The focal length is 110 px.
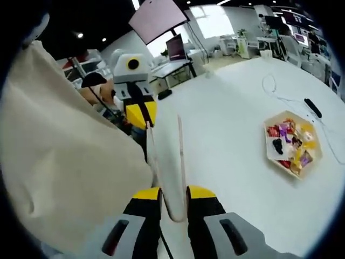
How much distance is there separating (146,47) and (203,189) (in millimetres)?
4760

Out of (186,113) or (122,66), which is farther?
(186,113)

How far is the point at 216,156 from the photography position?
289 mm

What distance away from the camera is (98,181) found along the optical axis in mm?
170

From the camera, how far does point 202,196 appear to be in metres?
0.083

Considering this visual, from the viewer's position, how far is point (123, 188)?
0.216 metres

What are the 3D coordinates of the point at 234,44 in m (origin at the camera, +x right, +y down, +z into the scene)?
(2.175, -3.234, 2.737)

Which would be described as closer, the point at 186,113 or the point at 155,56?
the point at 186,113

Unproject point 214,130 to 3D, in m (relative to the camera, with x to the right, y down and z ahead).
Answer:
(0.128, -0.011, 0.353)

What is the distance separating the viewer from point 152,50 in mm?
3464

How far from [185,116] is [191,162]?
21.6cm

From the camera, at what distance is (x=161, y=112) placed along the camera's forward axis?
58.1cm

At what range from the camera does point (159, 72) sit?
92.6cm

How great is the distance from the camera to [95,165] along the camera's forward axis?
181 millimetres

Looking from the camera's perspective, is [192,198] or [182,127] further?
[182,127]

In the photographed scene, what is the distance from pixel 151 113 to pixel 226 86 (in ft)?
1.599
